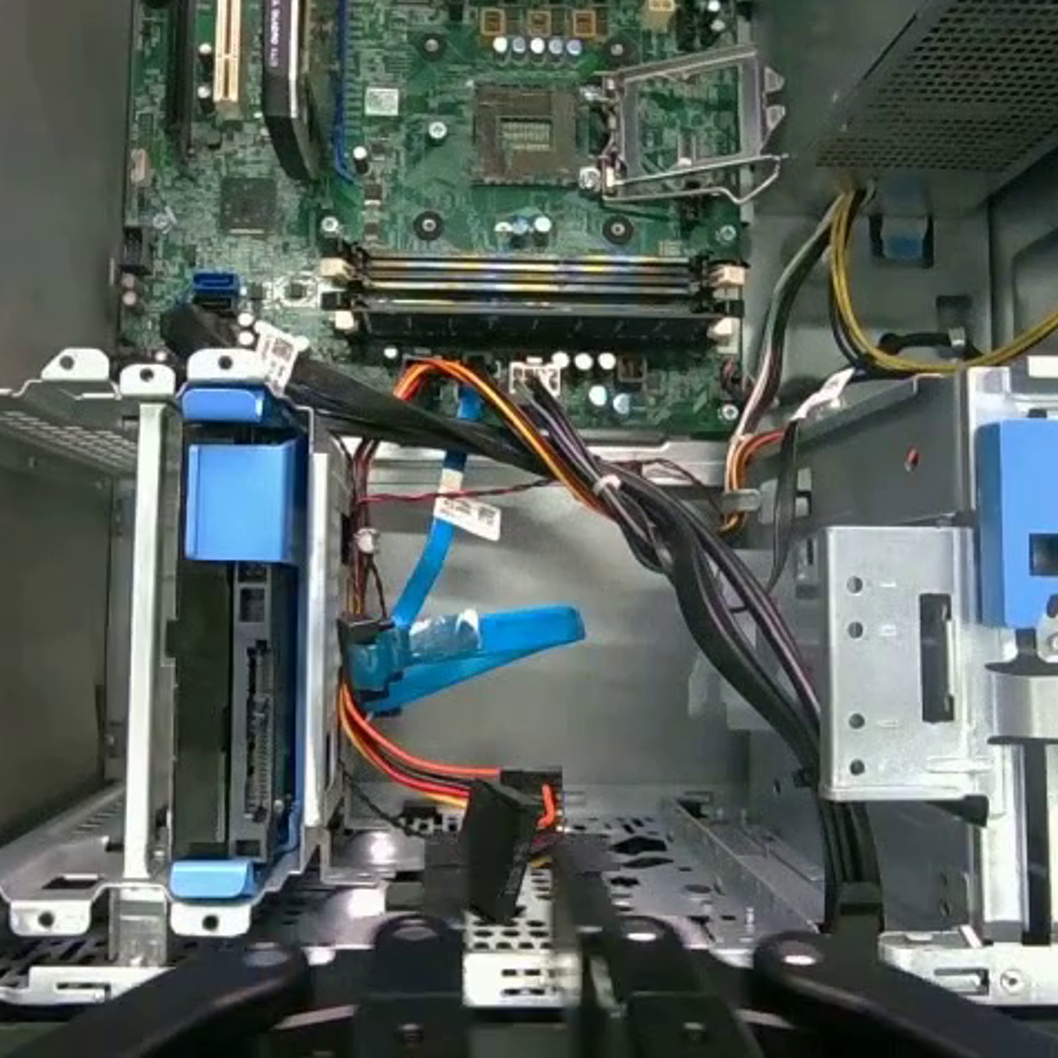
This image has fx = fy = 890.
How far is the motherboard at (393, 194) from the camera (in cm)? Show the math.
True span ≈ 24.1 cm
Edges: (130, 179), (742, 215)
Apparent span = √((742 − 130)² + (215 − 179)²) = 613 px
Distance = focal length × true span ÷ apparent span = 890 × 24.1 ÷ 613 = 35.0 cm
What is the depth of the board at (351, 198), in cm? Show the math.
True span ≈ 24.2 cm
Edges: (131, 188), (741, 217)
Apparent span = √((741 − 131)² + (217 − 188)²) = 611 px
Distance = focal length × true span ÷ apparent span = 890 × 24.2 ÷ 611 = 35.3 cm
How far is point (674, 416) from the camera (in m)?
0.346
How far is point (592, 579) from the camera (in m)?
0.358
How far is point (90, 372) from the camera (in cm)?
19.9
